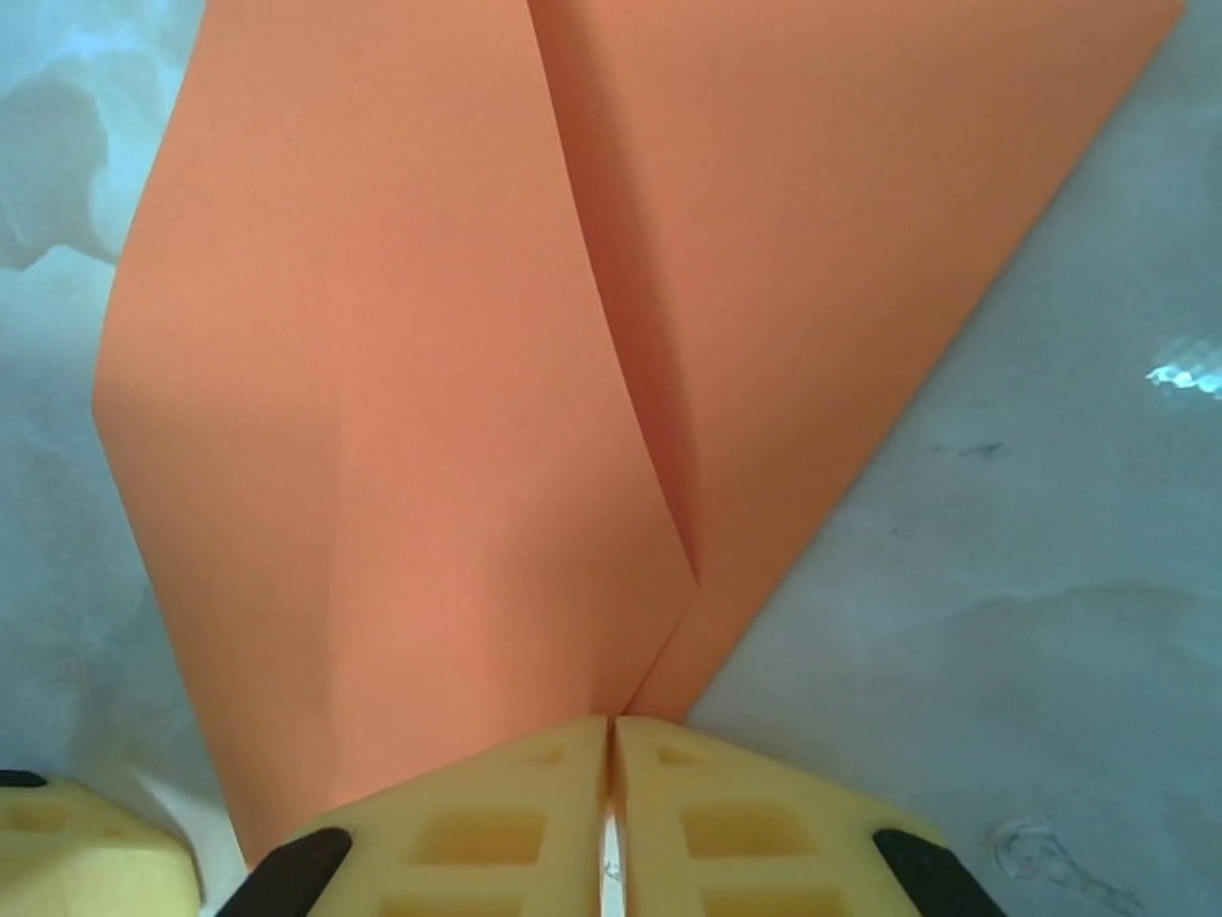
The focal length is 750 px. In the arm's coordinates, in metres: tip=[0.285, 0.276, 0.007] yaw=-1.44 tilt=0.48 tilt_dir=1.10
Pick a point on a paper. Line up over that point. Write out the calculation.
Paper: pixel (461, 449)
Going straight down, the gripper lands at: (616, 750)
Gap right in the image: about -0.019 m
Gap up in the image: about 0.037 m
Image right, in the arm's axes = (cos(yaw), sin(yaw)) = (cos(-1.44), sin(-1.44)) = (0.130, -0.991)
Image up, in the arm's axes = (-sin(yaw), cos(yaw)) = (0.991, 0.130)
Move = gap right * image right + gap up * image up = -0.019 * (0.130, -0.991) + 0.037 * (0.991, 0.130) = (0.034, 0.024) m
Goal = tip + move = (0.285, 0.276) + (0.034, 0.024) = (0.319, 0.300) m
Distance to move = sqrt(0.034^2 + 0.024^2) = 0.042 m
Lined up already (within 0.02 m)? 0.042 >= 0.02, so no
